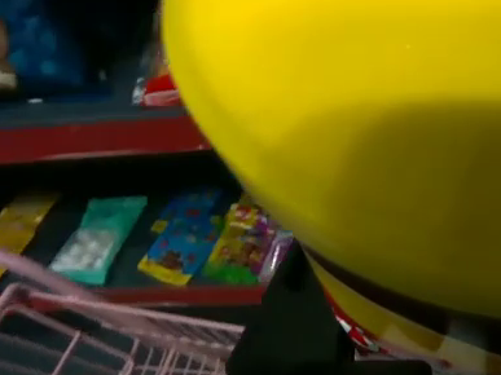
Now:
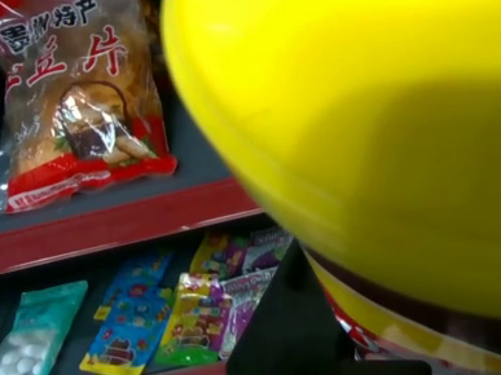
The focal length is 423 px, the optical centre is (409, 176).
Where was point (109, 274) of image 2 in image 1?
[167, 194]
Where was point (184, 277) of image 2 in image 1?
[234, 207]
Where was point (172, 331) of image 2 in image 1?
[220, 251]
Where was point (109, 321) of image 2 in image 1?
[165, 233]
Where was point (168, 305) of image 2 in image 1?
[217, 230]
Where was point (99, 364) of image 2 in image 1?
[154, 265]
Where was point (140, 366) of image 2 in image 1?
[188, 275]
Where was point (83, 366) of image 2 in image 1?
[141, 265]
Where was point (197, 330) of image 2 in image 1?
[241, 253]
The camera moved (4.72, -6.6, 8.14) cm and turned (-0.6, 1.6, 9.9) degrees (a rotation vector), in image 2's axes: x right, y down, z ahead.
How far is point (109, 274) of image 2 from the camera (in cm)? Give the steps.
In image 1: (167, 194)
Lens distortion: too large to triangulate
Estimated depth ≈ 80.7 cm
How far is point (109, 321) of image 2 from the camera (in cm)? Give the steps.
In image 1: (165, 233)
Lens distortion: too large to triangulate
Estimated depth ≈ 72.5 cm
